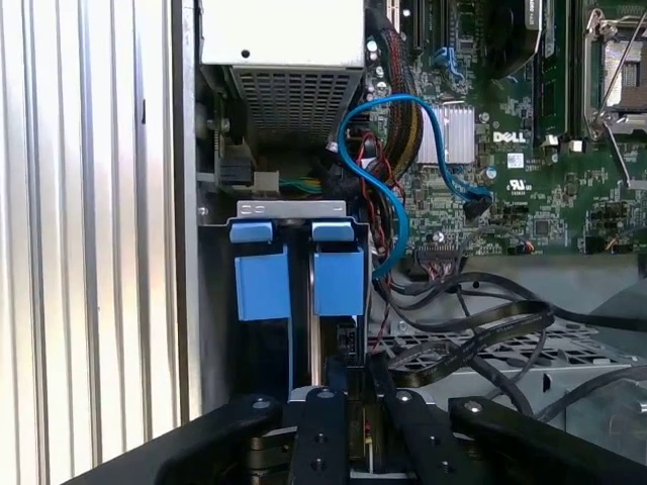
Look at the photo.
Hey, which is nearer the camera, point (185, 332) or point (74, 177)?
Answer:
The closer one is point (185, 332).
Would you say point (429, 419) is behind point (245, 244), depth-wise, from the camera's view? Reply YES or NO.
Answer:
NO
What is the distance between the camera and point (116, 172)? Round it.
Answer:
Estimated at 0.30 m.
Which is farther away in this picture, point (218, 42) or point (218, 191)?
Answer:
It would be point (218, 191).
